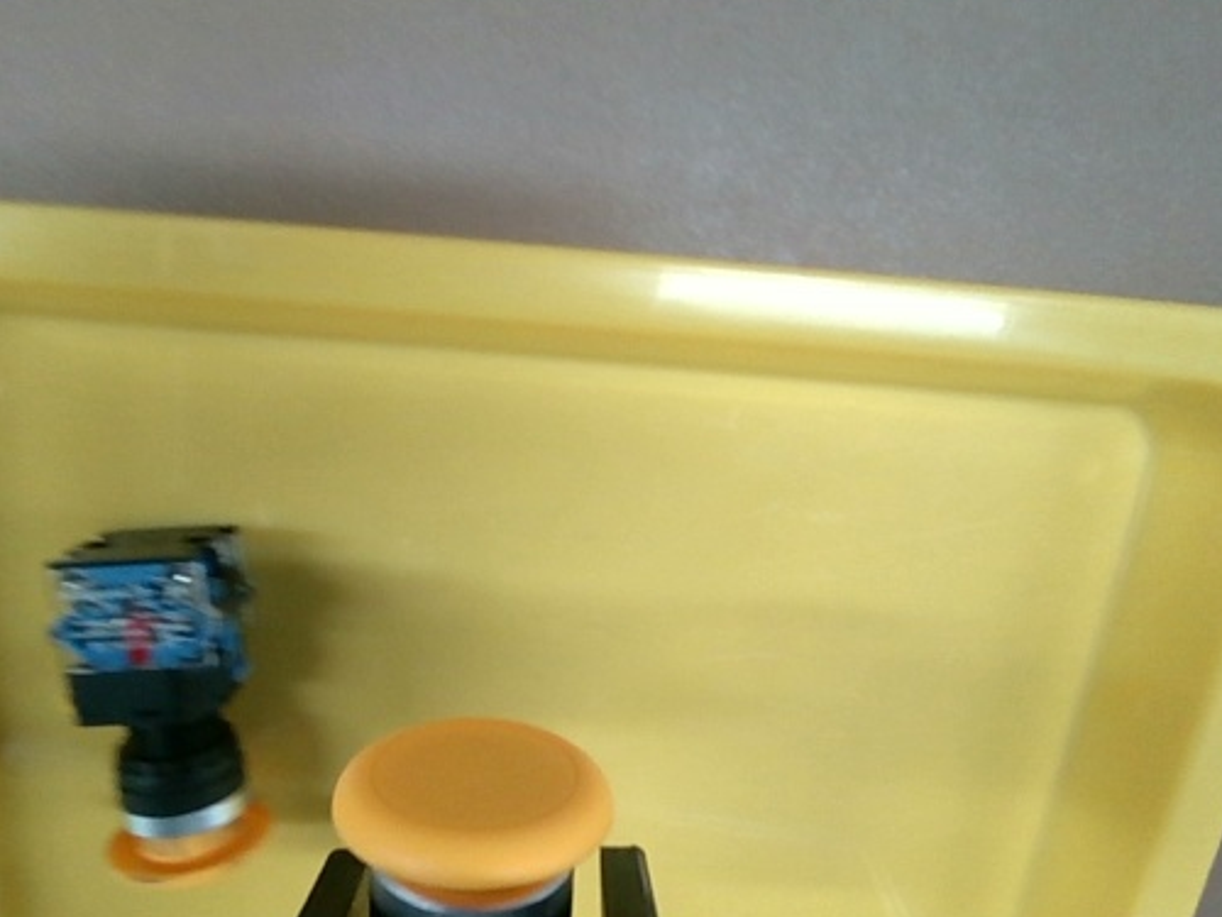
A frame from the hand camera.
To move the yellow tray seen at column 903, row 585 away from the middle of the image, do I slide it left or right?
Right.
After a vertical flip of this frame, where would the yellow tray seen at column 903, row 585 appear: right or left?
Right.
